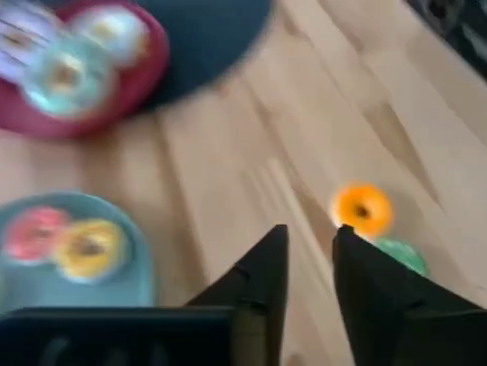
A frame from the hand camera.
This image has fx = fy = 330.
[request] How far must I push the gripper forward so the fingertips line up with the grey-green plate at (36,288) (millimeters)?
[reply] Approximately 111 millimeters.
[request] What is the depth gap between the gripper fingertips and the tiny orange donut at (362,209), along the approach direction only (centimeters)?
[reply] Approximately 14.0 centimeters.
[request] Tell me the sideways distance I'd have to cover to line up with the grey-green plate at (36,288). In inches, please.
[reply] Left 8.0 inches.
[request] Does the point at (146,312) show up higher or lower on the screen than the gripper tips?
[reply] Lower.
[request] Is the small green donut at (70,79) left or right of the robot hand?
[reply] Left.
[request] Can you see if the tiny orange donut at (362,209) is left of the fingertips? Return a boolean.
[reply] False
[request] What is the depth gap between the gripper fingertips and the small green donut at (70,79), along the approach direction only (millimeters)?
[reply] Approximately 225 millimeters.
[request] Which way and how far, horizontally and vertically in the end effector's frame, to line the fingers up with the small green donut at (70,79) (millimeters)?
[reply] Left 213 millimeters, then up 45 millimeters.
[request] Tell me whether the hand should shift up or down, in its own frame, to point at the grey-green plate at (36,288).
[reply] Down.
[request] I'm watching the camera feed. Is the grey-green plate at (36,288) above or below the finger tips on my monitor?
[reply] Below.
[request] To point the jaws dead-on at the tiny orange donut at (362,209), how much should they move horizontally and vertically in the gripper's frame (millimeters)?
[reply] Right 50 millimeters, then down 50 millimeters.
